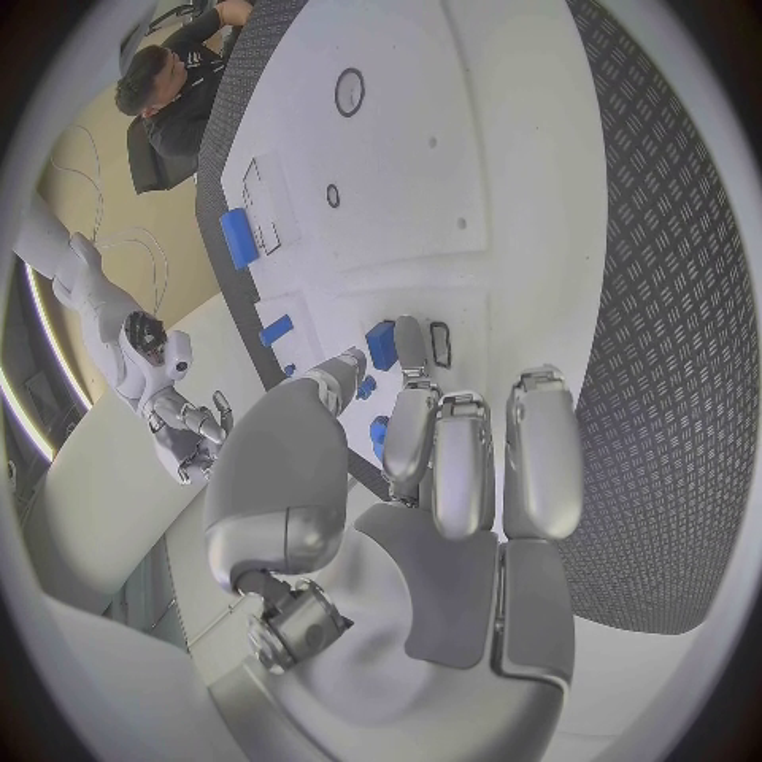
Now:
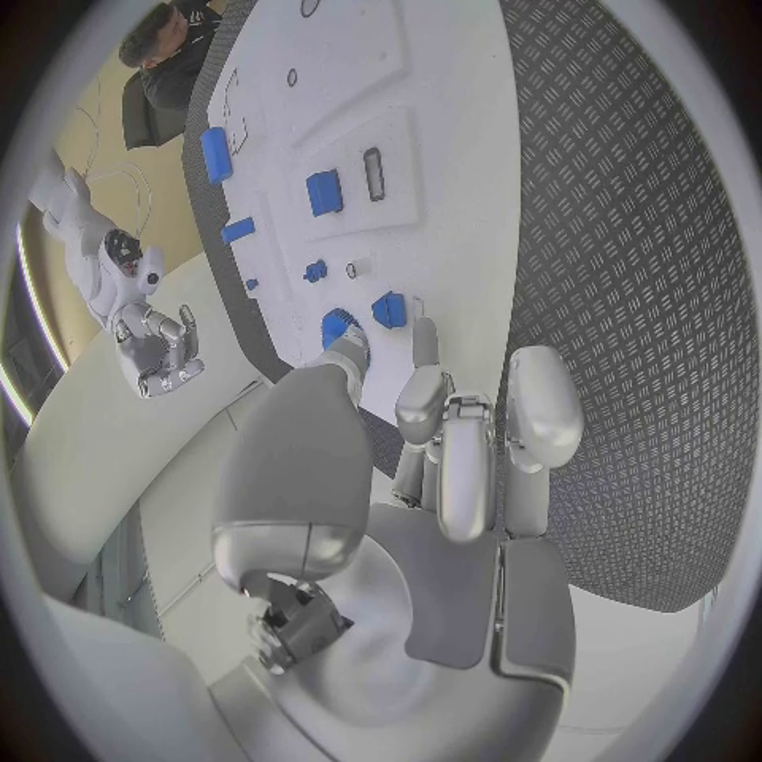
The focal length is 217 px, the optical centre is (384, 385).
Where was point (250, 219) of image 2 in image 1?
[286, 318]
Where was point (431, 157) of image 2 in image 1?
[499, 343]
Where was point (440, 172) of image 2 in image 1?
[506, 358]
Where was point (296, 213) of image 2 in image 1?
[343, 332]
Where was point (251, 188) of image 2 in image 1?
[285, 283]
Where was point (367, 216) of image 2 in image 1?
[429, 375]
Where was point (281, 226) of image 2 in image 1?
[324, 333]
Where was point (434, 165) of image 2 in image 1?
[501, 351]
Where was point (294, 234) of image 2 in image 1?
[340, 346]
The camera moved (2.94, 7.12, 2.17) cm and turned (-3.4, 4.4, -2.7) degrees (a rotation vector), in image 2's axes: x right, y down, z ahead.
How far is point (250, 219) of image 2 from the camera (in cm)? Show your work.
Match in image 1: (286, 318)
Lens distortion: too large to triangulate
Depth ~ 18.5 cm
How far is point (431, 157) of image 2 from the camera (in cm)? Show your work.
Match in image 1: (499, 343)
Lens distortion: too large to triangulate
Depth ~ 8.6 cm
